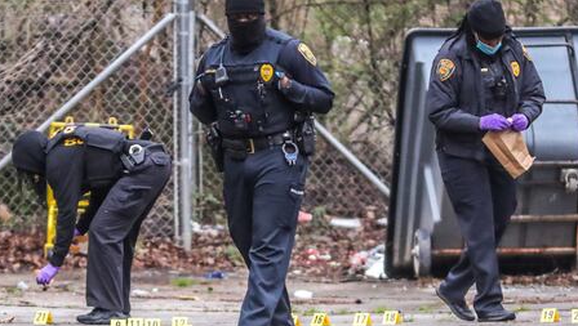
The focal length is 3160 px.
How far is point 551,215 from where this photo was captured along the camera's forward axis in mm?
22594

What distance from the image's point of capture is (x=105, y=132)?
18.3 meters

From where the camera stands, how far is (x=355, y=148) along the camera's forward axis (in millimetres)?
28578

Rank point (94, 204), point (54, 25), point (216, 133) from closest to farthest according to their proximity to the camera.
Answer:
point (216, 133) → point (94, 204) → point (54, 25)

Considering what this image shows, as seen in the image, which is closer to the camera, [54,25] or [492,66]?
[492,66]

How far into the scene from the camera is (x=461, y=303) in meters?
18.0

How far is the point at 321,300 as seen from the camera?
73.3 ft

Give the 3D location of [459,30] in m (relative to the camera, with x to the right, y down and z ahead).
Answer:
(0.97, -0.75, 17.86)

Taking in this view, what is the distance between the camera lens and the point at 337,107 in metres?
28.8

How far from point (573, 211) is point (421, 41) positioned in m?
1.65

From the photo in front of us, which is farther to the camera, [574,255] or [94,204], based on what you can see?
[574,255]

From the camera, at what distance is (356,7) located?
29.1 meters

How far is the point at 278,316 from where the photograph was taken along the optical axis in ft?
51.4

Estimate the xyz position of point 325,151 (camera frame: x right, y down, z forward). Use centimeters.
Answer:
(33, -10, 2833)

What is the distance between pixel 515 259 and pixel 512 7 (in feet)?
19.7

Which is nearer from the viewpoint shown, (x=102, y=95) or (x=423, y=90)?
(x=423, y=90)

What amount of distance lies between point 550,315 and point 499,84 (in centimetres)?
137

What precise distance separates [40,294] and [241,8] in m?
7.87

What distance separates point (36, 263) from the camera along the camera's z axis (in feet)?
84.0

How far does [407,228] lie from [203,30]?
14.5 feet

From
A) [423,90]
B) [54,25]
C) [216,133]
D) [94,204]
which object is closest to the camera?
[216,133]

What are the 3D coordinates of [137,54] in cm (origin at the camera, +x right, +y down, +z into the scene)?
(-129, -92, 2690)

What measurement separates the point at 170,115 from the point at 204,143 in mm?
804
